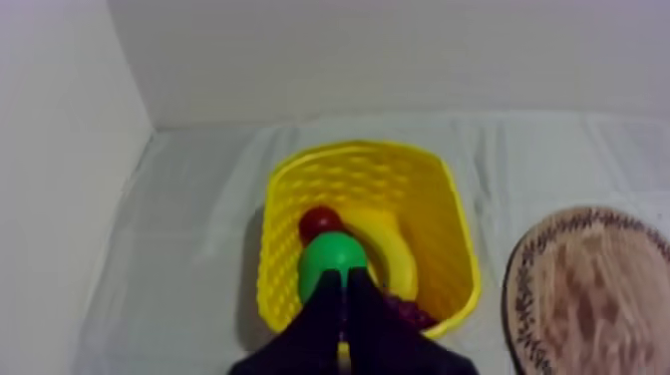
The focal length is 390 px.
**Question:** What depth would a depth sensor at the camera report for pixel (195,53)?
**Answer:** 0.568 m

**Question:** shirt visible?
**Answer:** No

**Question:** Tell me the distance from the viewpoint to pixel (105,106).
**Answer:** 0.509 m

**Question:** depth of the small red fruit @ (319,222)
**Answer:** 0.436 m

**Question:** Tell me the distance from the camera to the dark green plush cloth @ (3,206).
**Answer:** Dark green plush cloth not visible

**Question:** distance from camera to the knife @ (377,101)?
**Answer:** Not in view

